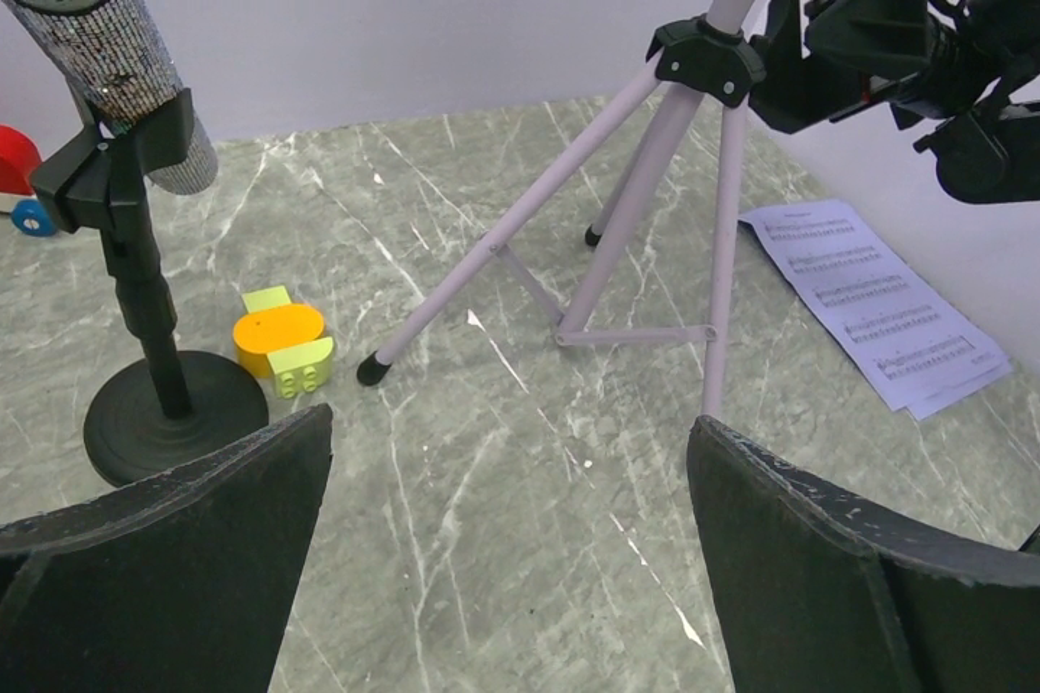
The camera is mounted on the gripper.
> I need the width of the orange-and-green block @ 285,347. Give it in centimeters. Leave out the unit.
7.5
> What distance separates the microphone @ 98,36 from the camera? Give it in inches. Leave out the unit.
8.5
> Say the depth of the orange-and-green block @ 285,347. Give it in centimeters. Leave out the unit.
44.7
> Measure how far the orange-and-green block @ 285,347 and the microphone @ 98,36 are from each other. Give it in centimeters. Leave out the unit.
25.7
